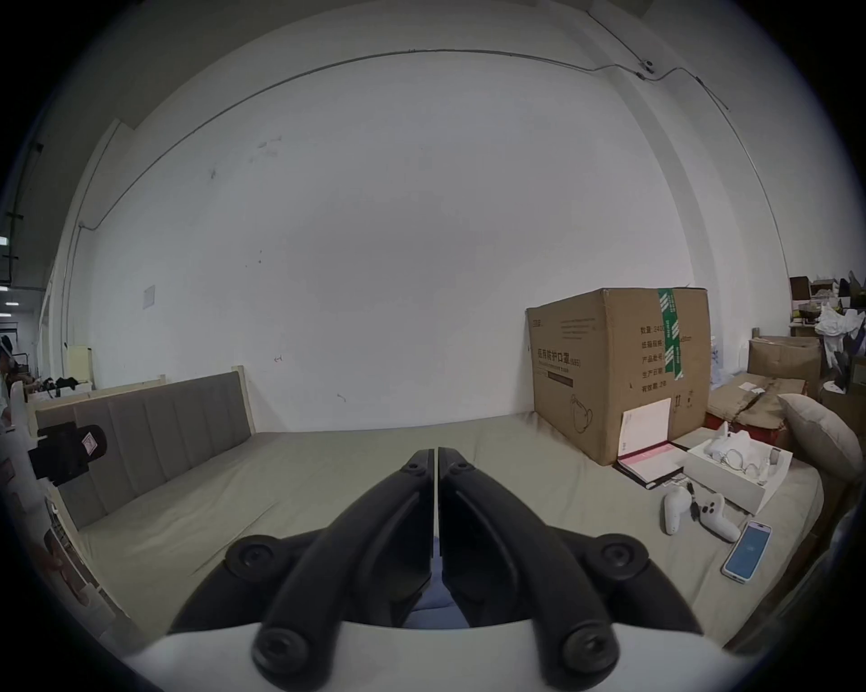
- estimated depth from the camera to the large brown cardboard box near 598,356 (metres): 0.614
